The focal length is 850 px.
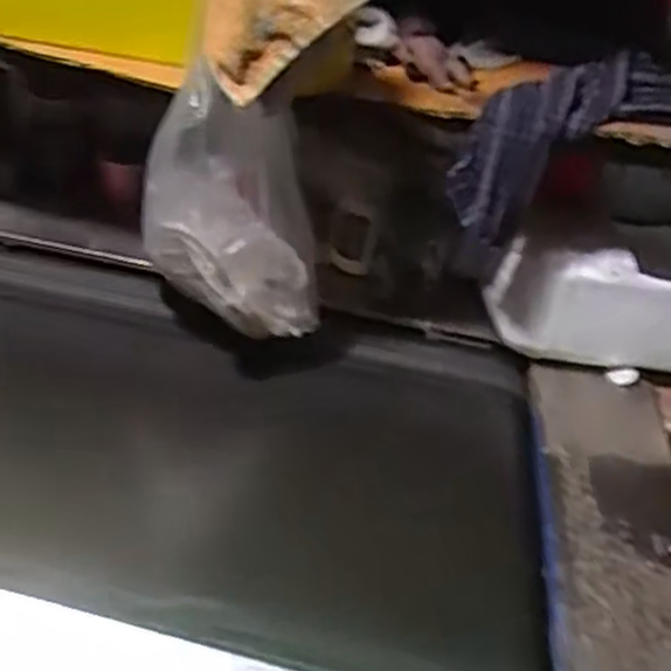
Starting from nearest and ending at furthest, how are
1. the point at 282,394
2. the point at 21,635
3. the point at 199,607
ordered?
the point at 21,635, the point at 199,607, the point at 282,394

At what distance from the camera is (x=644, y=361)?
97.0 cm

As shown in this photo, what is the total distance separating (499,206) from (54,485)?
1.622 ft

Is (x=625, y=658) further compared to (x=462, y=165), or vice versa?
(x=462, y=165)

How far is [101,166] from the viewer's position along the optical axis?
43.49 inches

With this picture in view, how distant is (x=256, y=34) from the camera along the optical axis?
70.1 cm

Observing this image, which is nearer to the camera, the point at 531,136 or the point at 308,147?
the point at 531,136

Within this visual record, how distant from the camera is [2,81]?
987 millimetres

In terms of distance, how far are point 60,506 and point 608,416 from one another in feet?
1.959

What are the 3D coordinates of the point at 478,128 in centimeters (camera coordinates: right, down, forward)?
(13.6, -19.8, 80.4)

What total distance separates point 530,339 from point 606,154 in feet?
0.676

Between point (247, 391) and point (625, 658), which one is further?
point (247, 391)

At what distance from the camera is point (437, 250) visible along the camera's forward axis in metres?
1.010

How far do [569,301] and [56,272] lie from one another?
22.85 inches

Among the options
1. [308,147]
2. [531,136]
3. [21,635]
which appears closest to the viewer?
[21,635]

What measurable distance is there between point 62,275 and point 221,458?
324 mm

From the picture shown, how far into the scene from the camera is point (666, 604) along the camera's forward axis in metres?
0.704

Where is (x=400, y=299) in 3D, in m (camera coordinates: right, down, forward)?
(0.078, -0.044, 1.029)

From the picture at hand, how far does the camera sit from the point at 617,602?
0.704 m

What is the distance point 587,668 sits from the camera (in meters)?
0.640

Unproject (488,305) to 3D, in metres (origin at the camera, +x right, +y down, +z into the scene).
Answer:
(0.186, -0.038, 1.053)

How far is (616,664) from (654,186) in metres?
0.620

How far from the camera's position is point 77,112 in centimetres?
101.0
